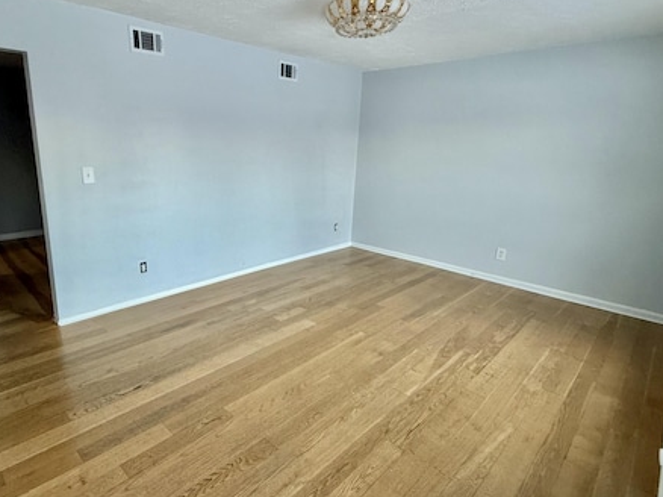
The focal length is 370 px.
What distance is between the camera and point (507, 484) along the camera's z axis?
5.90 feet

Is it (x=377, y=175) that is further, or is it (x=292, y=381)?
(x=377, y=175)

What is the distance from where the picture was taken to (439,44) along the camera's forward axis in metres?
3.50

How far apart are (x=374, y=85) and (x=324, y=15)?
226cm

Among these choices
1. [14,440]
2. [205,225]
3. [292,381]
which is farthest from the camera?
[205,225]

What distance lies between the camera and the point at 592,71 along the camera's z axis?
352 cm

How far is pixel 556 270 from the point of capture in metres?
4.00

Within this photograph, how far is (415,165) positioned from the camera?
15.3ft

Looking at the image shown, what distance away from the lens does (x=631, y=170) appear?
3.51 m

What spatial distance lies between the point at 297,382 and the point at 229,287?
169 cm

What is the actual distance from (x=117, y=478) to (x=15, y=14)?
276cm

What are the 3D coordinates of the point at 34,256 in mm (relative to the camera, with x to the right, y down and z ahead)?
(-3749, 103, 4231)

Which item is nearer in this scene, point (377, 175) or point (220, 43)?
point (220, 43)

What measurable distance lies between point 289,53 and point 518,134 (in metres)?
2.46

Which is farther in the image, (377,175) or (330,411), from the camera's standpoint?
(377,175)

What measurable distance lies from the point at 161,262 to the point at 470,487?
2.79m

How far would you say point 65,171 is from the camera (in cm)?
249

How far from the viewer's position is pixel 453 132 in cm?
434

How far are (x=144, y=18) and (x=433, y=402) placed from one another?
3.35m

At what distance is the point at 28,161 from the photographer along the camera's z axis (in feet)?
16.2

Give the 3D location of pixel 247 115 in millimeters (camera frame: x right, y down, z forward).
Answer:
(-878, -1355, 3674)

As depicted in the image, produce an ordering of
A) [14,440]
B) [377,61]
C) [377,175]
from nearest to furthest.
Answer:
[14,440] → [377,61] → [377,175]

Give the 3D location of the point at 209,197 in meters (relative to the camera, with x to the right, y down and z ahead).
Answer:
(-1.22, -0.50, 3.53)
